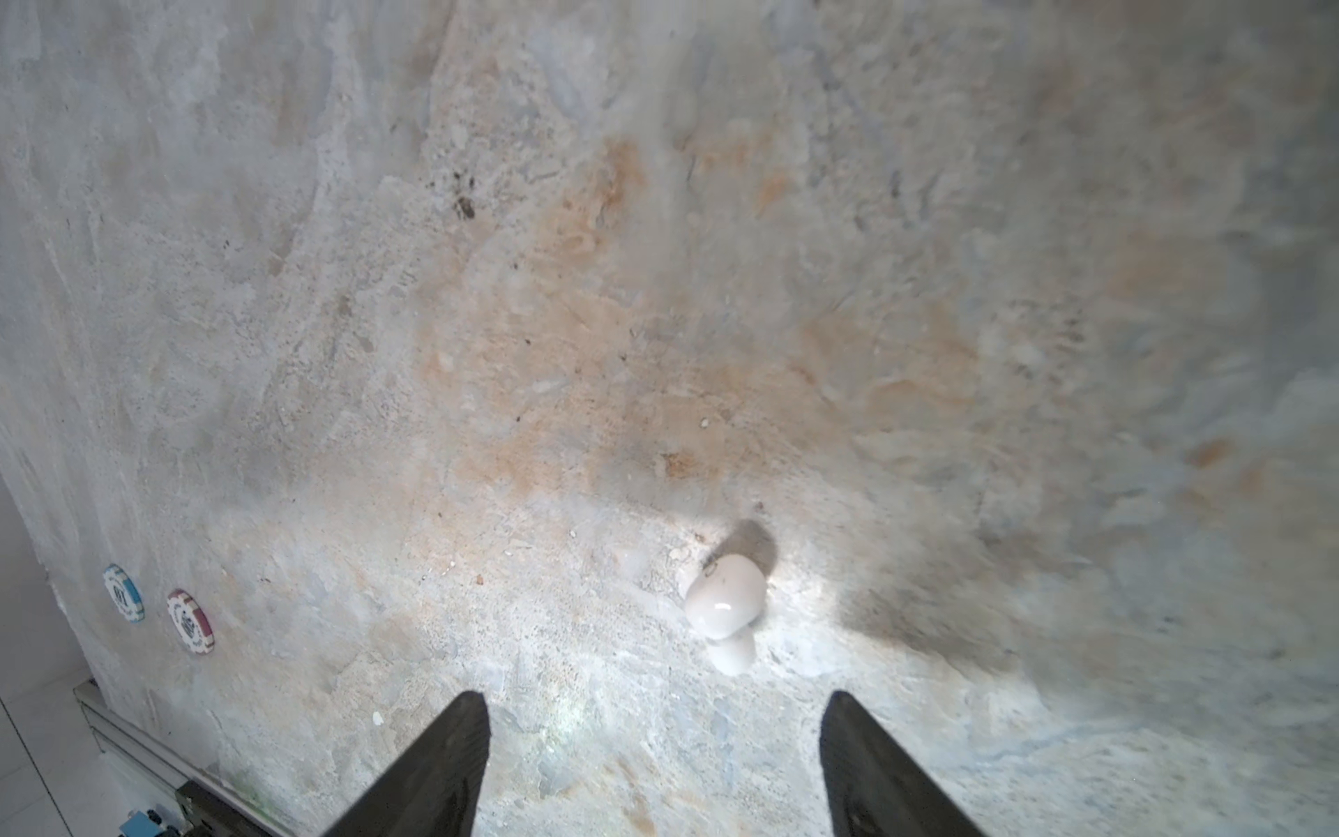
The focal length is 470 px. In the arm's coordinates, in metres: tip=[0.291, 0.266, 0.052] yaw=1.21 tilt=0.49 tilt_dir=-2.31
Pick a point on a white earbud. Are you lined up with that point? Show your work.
White earbud: at (724, 602)
Spot straight below the gripper: (692, 629)
Error right in the picture ~ 0.008 m
Error up in the picture ~ 0.009 m
Picture right, in the arm's axes = (cos(yaw), sin(yaw)) = (cos(1.21), sin(1.21)) = (0.353, 0.936)
Picture up, in the arm's axes = (-sin(yaw), cos(yaw)) = (-0.936, 0.353)
Move = error right * picture right + error up * picture up = 0.008 * (0.353, 0.936) + 0.009 * (-0.936, 0.353) = (-0.006, 0.011) m
Target = tip + move = (0.291, 0.266) + (-0.006, 0.011) = (0.285, 0.277) m
Distance to move = sqrt((-0.006)**2 + 0.011**2) = 0.013 m
Lined up (within 0.02 m)? 0.013 < 0.02, so yes
